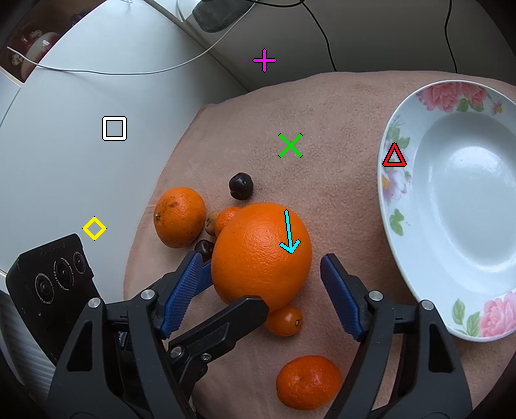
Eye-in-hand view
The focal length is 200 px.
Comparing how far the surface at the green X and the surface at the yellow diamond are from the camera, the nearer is the surface at the green X.
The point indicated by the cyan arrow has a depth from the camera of 10.5 cm.
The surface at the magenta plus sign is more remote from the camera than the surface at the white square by 9.0 cm.
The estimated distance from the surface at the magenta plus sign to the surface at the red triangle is 38.9 cm.
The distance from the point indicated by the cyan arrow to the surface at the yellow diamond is 34.9 cm.
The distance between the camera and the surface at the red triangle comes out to 10.2 cm.
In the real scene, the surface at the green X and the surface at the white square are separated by 30.8 cm, point to point.
